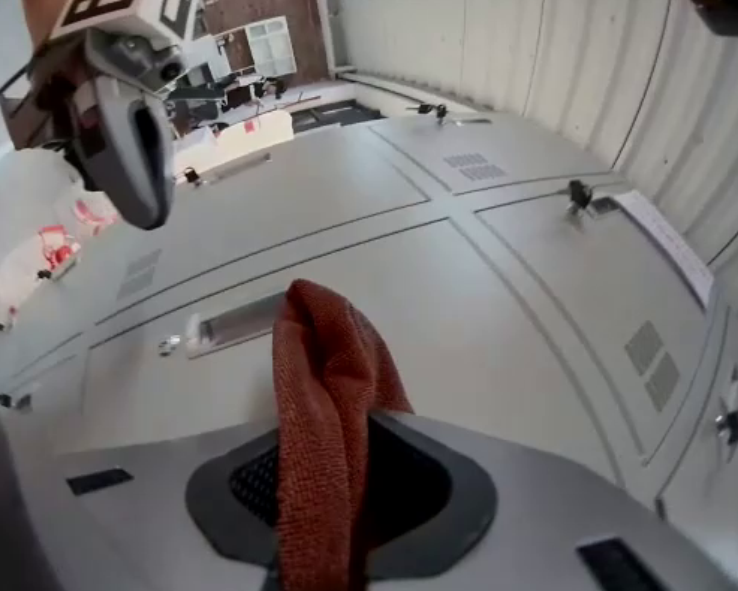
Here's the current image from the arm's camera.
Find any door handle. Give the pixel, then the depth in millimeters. (231, 322), 156 mm
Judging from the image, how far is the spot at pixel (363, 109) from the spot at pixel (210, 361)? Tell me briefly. The distance is about 3940 mm.
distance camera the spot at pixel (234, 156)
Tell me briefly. 1144 mm.
